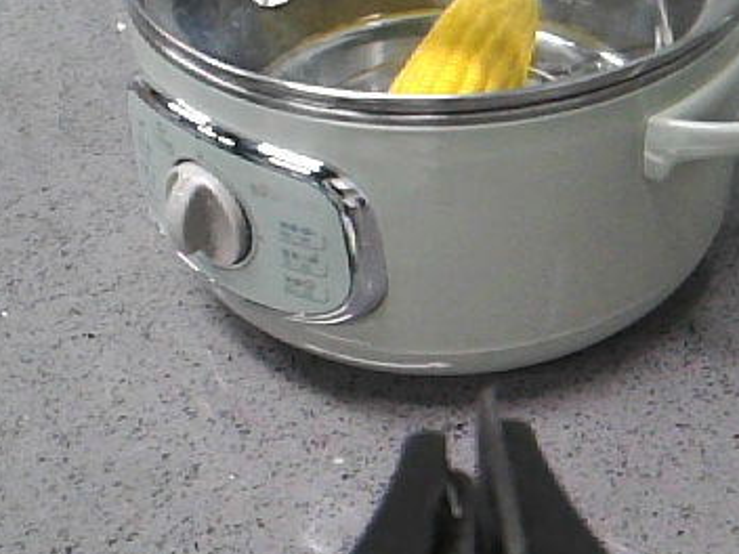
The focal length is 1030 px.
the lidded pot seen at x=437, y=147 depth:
31.4 centimeters
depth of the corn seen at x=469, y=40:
42.5 centimeters
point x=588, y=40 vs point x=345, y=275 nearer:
point x=345, y=275
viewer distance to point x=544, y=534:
8.9 centimeters
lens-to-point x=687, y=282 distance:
44.1 centimeters
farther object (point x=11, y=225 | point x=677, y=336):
point x=11, y=225
